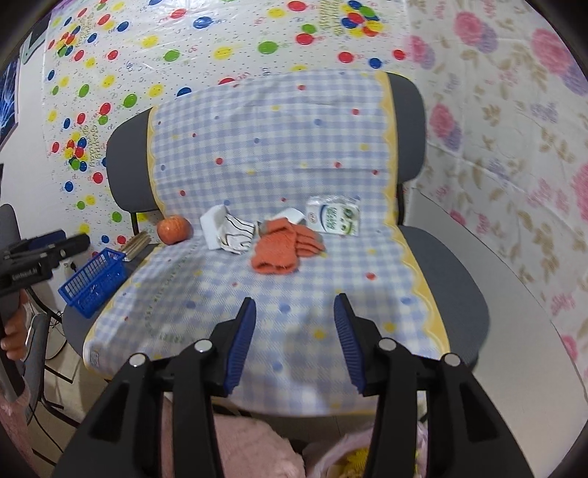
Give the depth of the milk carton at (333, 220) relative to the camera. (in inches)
17.9 in.

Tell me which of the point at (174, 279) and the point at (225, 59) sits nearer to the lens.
The point at (174, 279).

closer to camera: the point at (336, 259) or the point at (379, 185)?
The point at (336, 259).

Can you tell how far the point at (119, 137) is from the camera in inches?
17.2 in.

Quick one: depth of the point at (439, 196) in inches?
23.8 in.

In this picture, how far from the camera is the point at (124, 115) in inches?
17.8 in.

